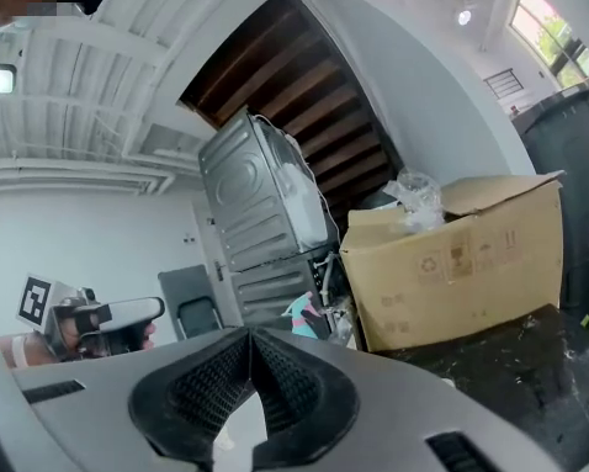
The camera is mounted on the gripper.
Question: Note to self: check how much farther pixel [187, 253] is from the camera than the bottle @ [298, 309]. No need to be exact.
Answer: ~1756 mm

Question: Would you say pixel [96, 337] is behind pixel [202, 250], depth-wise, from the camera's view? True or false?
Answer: false

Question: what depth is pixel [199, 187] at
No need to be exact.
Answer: ~2604 mm

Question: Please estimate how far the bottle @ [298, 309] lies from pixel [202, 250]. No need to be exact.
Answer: ~2348 mm

